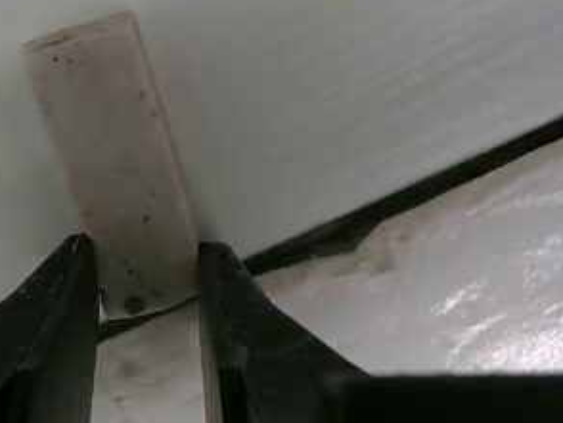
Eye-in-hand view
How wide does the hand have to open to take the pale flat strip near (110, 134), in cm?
About 2.1 centimetres.
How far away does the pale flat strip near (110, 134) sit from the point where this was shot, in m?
About 0.134 metres.
